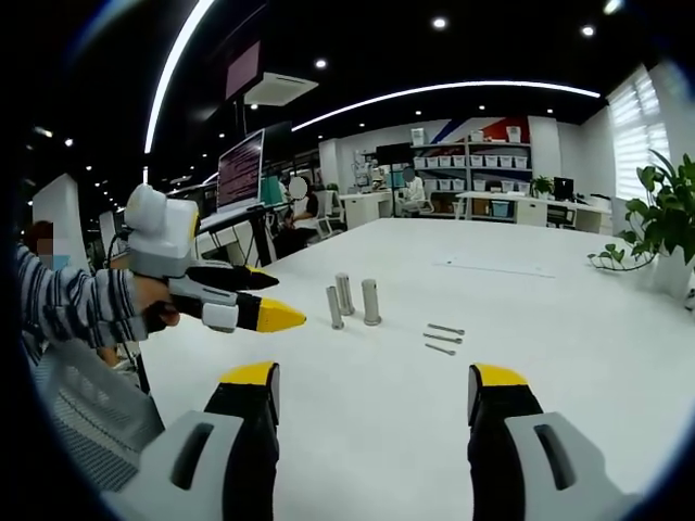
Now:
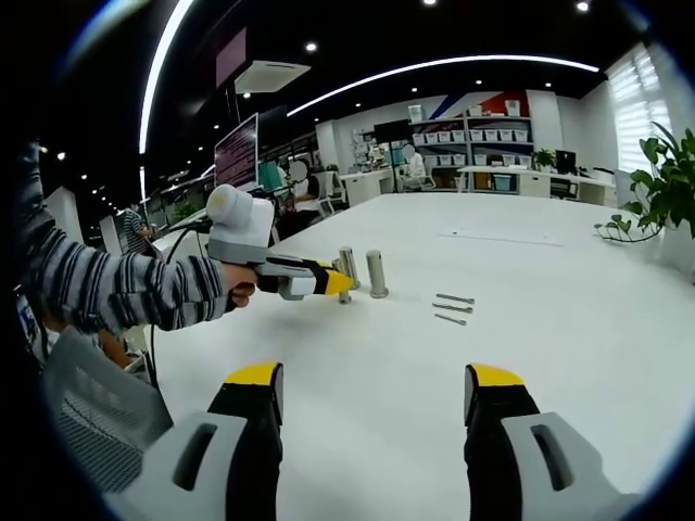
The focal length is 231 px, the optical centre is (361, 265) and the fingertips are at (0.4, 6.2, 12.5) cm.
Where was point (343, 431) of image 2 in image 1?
[336, 448]
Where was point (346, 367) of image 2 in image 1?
[339, 390]
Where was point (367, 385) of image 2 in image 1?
[359, 409]
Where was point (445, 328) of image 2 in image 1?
[435, 358]
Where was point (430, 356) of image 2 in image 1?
[419, 384]
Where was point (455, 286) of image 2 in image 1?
[447, 315]
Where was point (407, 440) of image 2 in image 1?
[398, 459]
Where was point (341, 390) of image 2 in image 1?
[334, 411]
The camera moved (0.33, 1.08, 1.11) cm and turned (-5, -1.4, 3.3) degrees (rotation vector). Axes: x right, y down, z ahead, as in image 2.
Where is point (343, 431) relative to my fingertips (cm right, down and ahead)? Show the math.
Match in image 1: (336, 448)
Lens distortion: too large to triangulate
Depth ≈ 14.7 cm
Right of the camera ≈ -1.4 cm
Down from the camera ≈ 13.2 cm
Offset = (right, down, depth) - fingertips = (-1.4, 13.2, 14.7) - (0.4, 6.2, 12.5) = (-1.8, 7.0, 2.2) cm
Between the fingers? no
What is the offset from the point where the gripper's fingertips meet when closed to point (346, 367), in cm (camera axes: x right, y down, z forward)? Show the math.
Match in image 1: (339, 390)
Lens distortion: too large to triangulate
Depth ≈ 21.2 cm
Right of the camera ≈ -1.5 cm
Down from the camera ≈ 10.1 cm
Offset = (right, down, depth) - fingertips = (-1.5, 10.1, 21.2) - (0.4, 6.2, 12.5) = (-1.9, 3.9, 8.7) cm
Between the fingers? no
